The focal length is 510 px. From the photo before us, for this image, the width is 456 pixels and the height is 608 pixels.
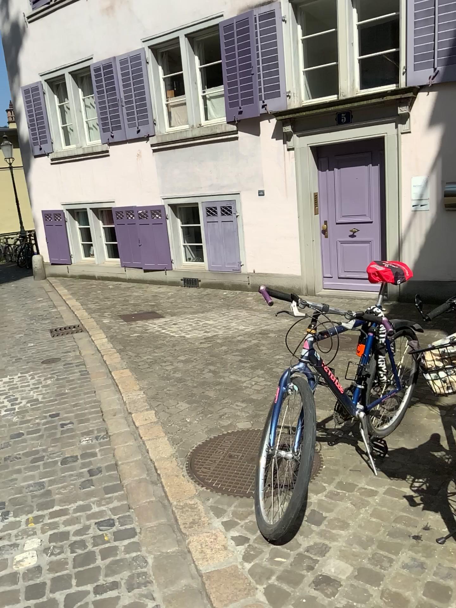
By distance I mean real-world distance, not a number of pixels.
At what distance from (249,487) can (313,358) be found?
2.35 ft

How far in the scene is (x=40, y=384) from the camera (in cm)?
421

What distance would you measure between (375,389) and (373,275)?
1.90 feet

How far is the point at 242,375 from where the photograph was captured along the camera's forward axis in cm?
400

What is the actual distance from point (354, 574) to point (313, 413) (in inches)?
25.0

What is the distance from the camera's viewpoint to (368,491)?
2.36 metres

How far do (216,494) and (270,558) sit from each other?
52 centimetres

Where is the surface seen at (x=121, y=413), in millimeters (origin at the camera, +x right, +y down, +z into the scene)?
(-751, 774, 3533)

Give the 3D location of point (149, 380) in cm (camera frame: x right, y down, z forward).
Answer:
(-63, 62, 405)

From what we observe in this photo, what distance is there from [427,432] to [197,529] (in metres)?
1.51

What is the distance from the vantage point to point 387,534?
6.70 ft

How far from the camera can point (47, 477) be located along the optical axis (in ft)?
8.97

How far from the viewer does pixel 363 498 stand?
7.54 feet

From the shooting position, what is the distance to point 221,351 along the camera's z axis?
4.62 metres

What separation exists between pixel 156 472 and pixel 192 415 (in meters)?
0.69

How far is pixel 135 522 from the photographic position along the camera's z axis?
7.49 feet

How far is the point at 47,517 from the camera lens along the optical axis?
2.38 m

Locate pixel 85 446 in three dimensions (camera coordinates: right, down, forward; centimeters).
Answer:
(-87, 87, 306)
